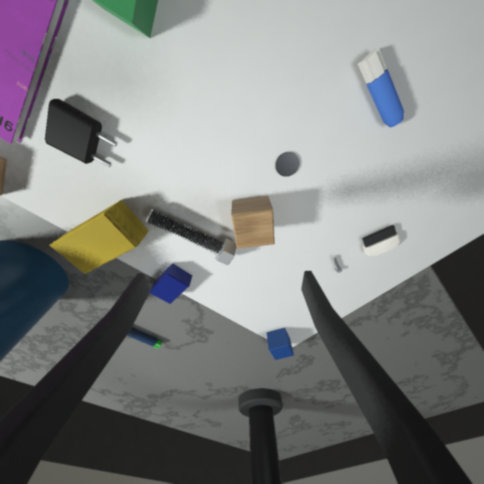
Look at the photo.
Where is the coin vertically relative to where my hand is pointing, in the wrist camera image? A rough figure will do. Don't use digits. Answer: five centimetres up
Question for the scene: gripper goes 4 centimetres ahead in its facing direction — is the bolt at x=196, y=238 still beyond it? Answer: yes
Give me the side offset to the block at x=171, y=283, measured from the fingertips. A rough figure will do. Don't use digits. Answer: seven centimetres left
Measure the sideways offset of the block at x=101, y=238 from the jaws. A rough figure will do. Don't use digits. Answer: eleven centimetres left
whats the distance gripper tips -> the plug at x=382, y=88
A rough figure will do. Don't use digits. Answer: eighteen centimetres
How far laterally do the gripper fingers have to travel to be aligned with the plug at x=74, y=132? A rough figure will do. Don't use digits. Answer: twelve centimetres left
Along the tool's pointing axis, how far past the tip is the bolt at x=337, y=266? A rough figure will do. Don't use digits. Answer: ten centimetres
